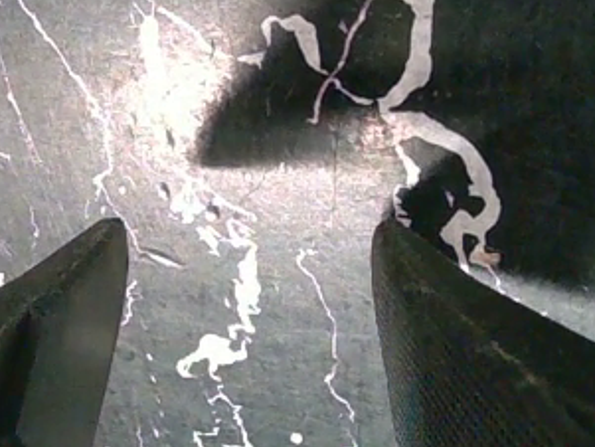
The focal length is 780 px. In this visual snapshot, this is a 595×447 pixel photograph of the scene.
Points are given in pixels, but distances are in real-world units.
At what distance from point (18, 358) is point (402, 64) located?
0.080 m

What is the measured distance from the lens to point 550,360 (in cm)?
8.2

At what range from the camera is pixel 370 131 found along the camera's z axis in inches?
5.60

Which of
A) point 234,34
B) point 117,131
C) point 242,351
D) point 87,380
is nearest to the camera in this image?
point 87,380

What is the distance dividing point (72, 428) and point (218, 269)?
0.234 feet

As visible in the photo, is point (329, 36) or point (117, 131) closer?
point (329, 36)

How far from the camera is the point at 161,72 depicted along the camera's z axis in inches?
5.91

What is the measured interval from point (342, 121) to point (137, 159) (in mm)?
48

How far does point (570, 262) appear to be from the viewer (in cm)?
14.4

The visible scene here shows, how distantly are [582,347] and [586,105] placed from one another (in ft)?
0.173

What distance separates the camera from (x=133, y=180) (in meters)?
0.168

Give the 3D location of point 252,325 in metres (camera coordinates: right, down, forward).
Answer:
(-0.011, 0.023, 0.181)

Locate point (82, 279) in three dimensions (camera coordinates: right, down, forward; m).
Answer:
(-0.031, 0.008, 0.112)

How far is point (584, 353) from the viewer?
3.40 inches

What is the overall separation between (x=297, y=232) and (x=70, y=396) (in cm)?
6.7

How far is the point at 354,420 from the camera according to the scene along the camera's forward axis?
0.614ft

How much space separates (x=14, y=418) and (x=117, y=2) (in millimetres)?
88

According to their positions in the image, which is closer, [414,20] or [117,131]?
[414,20]

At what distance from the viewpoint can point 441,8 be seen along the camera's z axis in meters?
0.125

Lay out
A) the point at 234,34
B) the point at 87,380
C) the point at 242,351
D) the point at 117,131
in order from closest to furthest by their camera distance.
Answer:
the point at 87,380, the point at 234,34, the point at 117,131, the point at 242,351

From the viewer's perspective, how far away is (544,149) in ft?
0.437

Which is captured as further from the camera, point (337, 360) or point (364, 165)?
point (337, 360)

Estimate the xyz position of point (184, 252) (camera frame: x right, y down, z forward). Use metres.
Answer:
(-0.025, 0.006, 0.175)
